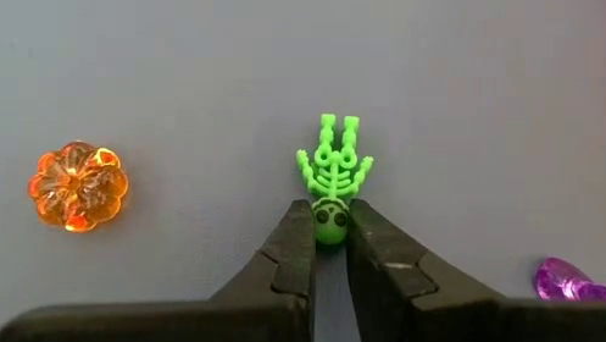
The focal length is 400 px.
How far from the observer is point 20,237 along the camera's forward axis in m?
0.098

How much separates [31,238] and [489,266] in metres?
0.120

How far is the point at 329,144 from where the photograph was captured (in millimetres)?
108

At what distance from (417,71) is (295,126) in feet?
0.136

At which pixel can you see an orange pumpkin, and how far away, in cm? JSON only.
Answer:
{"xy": [81, 185], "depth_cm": 9.6}

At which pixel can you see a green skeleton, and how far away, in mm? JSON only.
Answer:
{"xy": [331, 172], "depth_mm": 104}

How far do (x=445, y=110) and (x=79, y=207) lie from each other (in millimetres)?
103

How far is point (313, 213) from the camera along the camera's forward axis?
9.9 cm

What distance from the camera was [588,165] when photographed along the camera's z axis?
12.0 centimetres

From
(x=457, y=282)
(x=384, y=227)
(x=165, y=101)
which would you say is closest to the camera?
(x=457, y=282)

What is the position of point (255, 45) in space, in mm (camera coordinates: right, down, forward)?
(-14, -37, 116)

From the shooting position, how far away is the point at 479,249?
11.1cm

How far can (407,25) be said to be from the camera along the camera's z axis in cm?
12.3

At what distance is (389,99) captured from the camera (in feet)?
0.384

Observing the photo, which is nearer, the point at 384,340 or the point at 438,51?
the point at 384,340

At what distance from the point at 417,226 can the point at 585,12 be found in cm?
9.5

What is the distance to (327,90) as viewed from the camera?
0.378 feet

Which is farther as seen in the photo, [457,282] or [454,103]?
[454,103]

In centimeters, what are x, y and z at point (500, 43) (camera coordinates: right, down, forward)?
(6.3, -4.0, 12.5)
